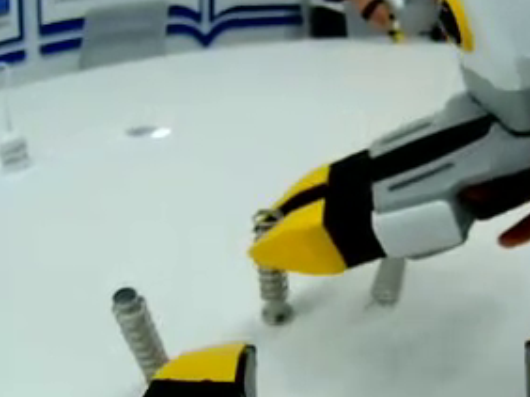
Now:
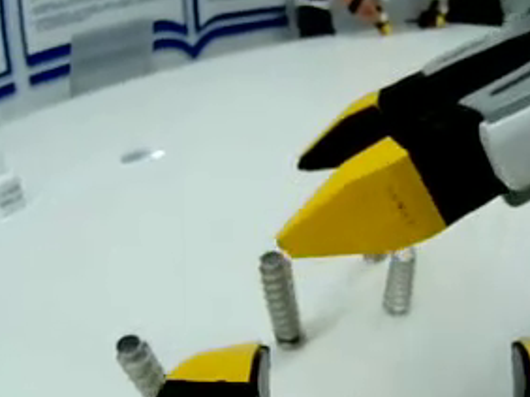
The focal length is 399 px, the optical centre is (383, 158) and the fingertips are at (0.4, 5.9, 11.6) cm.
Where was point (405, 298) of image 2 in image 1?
[394, 290]
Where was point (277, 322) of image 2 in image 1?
[267, 301]
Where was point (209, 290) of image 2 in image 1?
[204, 263]
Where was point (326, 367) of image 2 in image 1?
[315, 349]
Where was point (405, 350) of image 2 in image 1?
[390, 339]
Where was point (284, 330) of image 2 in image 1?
[274, 308]
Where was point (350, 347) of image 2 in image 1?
[339, 331]
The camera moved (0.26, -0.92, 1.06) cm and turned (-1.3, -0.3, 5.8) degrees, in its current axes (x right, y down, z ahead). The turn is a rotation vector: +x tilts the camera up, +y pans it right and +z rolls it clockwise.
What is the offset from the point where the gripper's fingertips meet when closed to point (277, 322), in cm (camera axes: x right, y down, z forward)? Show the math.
Same point in image 1: (267, 301)
Lens distortion: too large to triangulate
Depth ~ 18.9 cm
Right of the camera ~ -5.5 cm
Down from the camera ~ 8.5 cm
From the fingertips = (right, down, depth) - fingertips = (-5.5, 8.5, 18.9) - (0.4, 5.9, 11.6) = (-5.9, 2.6, 7.3) cm
Between the fingers? no
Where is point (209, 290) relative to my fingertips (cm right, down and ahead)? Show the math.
Same point in image 1: (204, 263)
Lens distortion: too large to triangulate
Depth ~ 23.0 cm
Right of the camera ~ -11.2 cm
Down from the camera ~ 8.5 cm
From the fingertips = (right, down, depth) - fingertips = (-11.2, 8.5, 23.0) - (0.4, 5.9, 11.6) = (-11.6, 2.6, 11.4) cm
Between the fingers? no
